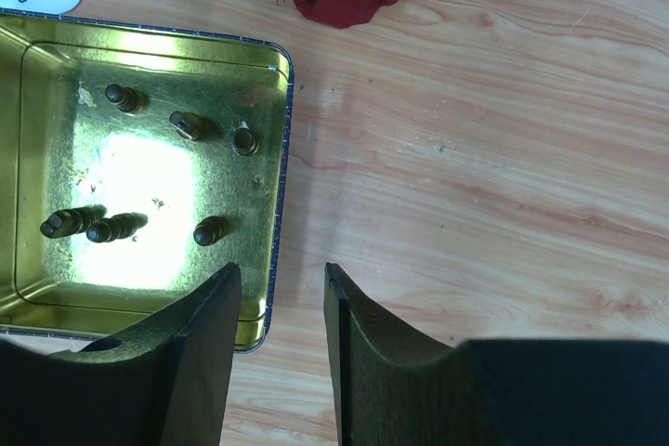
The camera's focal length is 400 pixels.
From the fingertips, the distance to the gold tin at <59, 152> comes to 19.5 cm.
